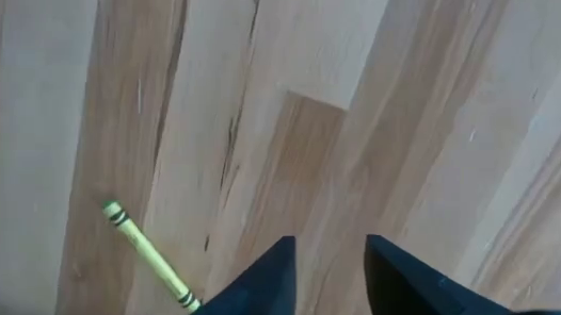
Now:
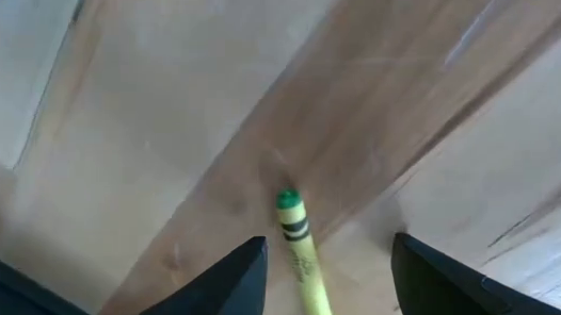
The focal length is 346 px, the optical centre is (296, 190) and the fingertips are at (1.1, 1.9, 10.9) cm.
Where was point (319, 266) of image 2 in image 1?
[144, 237]
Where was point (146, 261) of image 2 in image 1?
[63, 283]
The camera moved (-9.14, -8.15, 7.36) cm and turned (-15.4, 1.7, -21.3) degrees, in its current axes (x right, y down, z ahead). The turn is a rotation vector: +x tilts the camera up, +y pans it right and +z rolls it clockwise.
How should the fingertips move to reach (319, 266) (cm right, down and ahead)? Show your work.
Same point in image 1: (144, 237)
Lens distortion: small
Corrected for the turn = (144, 237) rotated by (15.4, -1.7, 21.3) degrees = (139, 83)
Shift in y = 83 − 266 = -183 px
Pixels from centre = 83 − 190 = -107 px
Depth = (focal length × move down − pixels from centre × move ahead) / shift = (346 × (-8.15) − (-107) × 7.36) / (-183) = (-2819.9 − (-787.52)) / (-183) = -2032.38 / (-183) = 11.1 cm
Right of the camera = (x − centre x) × depth / focal length = (319 − 296) × 11.1 / 346 = 0.7 cm
Down from the camera = (y − centre y) × depth / focal length = (266 − 190) × 11.1 / 346 = 2.4 cm
From the fingertips = (right, down, depth) − fingertips = (0.7, 2.4, 11.1) − (1.1, 1.9, 10.9) = (-0.4, 0.5, 0.2) cm
Would closing now pinch that exact spot? yes
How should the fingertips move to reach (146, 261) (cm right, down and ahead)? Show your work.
Same point in image 1: (63, 283)
Lens distortion: small
Corrected for the turn = (63, 283) rotated by (15.4, -1.7, 21.3) degrees = (47, 97)
Shift in y = 97 − 261 = -164 px
Pixels from centre = 97 − 190 = -93 px
Depth = (focal length × move down − pixels from centre × move ahead) / shift = (346 × (-8.15) − (-93) × 7.36) / (-164) = (-2819.9 − (-684.48)) / (-164) = -2135.42 / (-164) = 13.0 cm
Right of the camera = (x − centre x) × depth / focal length = (146 − 296) × 13.0 / 346 = -5.6 cm
Down from the camera = (y − centre y) × depth / focal length = (261 − 190) × 13.0 / 346 = 2.7 cm
From the fingertips = (right, down, depth) − fingertips = (-5.6, 2.7, 13.0) − (1.1, 1.9, 10.9) = (-6.7, 0.8, 2.1) cm
Would closing now pinch that exact spot? no
